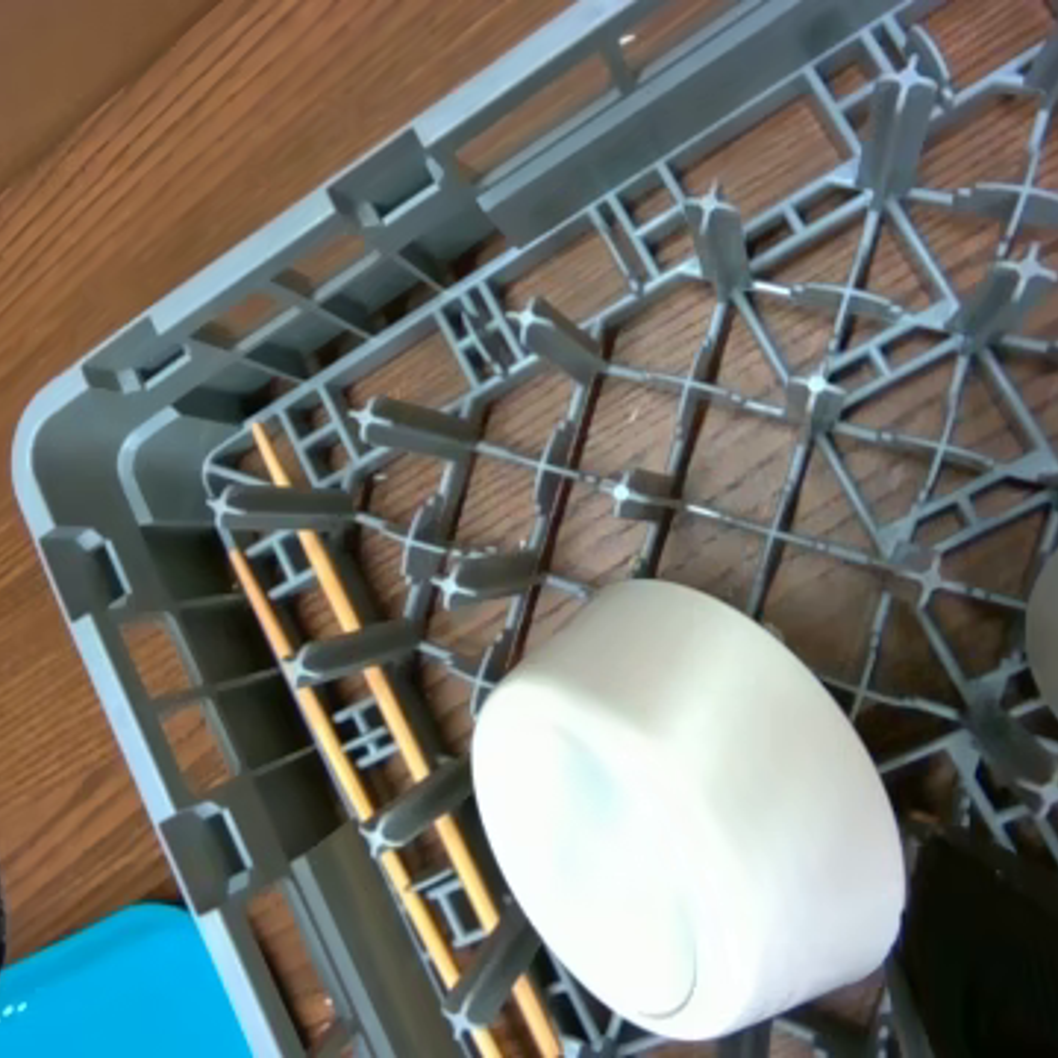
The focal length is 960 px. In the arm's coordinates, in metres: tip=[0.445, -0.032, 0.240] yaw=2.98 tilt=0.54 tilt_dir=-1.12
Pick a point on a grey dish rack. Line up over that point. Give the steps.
Grey dish rack: pixel (539, 171)
Spot straight below the gripper: (637, 681)
Error right in the picture ≈ -0.038 m
Error up in the picture ≈ 0.142 m
Picture right, in the arm's axes = (cos(yaw), sin(yaw)) = (cos(2.98), sin(2.98)) = (-0.987, 0.161)
Picture up, in the arm's axes = (-sin(yaw), cos(yaw)) = (-0.161, -0.987)
Move = error right × picture right + error up × picture up = -0.038 × (-0.987, 0.161) + 0.142 × (-0.161, -0.987) = (0.015, -0.146) m
New position = tip + move = (0.445, -0.032) + (0.015, -0.146) = (0.460, -0.178) m
Length of the move = √(0.015² + (-0.146)²) = 0.147 m
Already lined up (within 0.02 m)? 0.147 ≥ 0.02, so no
